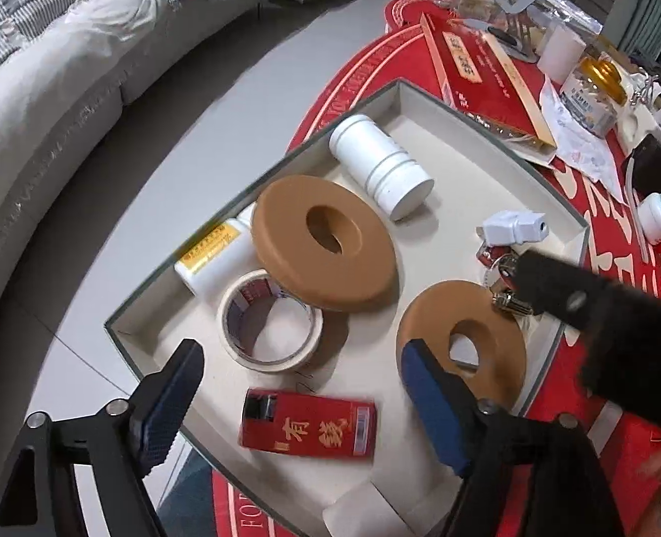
depth reading for the spot at x=259, y=344 ... 0.17 m.
the tape roll seen at x=269, y=322 z-depth ... 0.17 m.
the spot at x=521, y=176 distance from viewpoint ... 0.21 m.
point-to-point distance the shallow cream tray seen at x=461, y=120–the yellow-labelled white bottle seen at x=214, y=256 ... 0.22 m.
camera distance the white jar seen at x=380, y=165 minus the yellow-labelled white bottle seen at x=214, y=256 ... 0.03 m.
depth reading for the white plug seen at x=511, y=226 ... 0.17 m.
greater camera distance (the spot at x=415, y=461, the shallow cream tray seen at x=461, y=120) ... The shallow cream tray seen at x=461, y=120.
depth reading for the spot at x=432, y=492 ... 0.14 m.
